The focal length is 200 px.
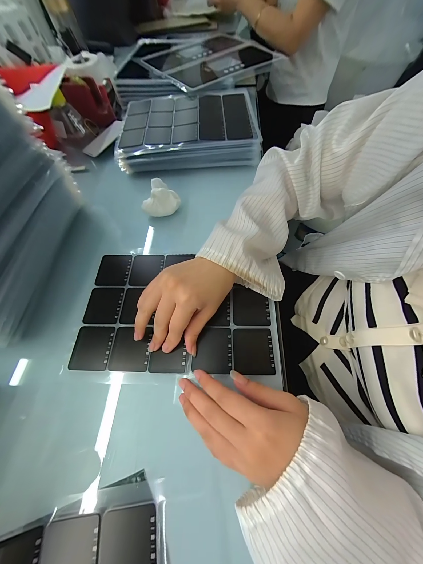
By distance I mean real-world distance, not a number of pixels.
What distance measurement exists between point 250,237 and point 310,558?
10.47 inches

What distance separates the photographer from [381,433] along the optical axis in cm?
22.1

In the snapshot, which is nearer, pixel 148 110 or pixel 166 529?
pixel 166 529

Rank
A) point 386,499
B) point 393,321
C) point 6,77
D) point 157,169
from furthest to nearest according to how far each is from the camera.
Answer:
point 6,77
point 157,169
point 393,321
point 386,499

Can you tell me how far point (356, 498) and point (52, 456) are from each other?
0.419 metres

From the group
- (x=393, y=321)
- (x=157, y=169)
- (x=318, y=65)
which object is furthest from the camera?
(x=318, y=65)

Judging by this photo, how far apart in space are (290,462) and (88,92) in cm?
75.5

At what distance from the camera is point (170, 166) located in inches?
16.00

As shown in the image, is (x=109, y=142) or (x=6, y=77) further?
(x=6, y=77)

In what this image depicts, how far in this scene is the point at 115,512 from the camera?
19.4 cm

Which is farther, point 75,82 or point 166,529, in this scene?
point 75,82

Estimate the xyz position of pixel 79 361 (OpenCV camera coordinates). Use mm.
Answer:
(-170, 102, 261)

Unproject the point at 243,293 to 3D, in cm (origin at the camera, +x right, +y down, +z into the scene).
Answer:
(4.7, 1.7, 29.9)

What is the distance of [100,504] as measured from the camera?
0.648 ft

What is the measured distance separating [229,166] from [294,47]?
71.4 cm

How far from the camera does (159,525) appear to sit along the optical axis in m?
0.188

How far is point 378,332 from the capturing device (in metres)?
0.237

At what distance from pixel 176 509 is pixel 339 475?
152mm

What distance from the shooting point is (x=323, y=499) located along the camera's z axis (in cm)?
15.0

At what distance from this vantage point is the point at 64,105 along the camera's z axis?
0.445m

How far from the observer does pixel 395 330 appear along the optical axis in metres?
0.224

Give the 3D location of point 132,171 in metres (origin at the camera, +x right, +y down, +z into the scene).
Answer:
(-0.161, -0.227, 0.413)

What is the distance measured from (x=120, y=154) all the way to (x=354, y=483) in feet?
1.800
